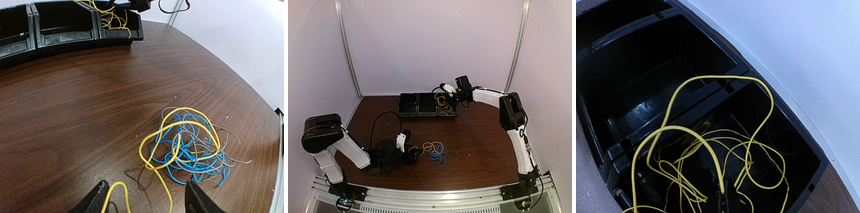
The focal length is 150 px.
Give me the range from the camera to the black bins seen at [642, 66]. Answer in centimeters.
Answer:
18.3
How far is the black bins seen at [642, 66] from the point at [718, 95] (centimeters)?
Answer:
13.2
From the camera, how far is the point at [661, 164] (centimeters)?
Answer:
15.2
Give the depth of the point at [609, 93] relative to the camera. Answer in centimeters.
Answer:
17.0
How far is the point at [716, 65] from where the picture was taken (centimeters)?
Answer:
16.2
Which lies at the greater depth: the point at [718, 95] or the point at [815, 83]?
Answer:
point at [815, 83]
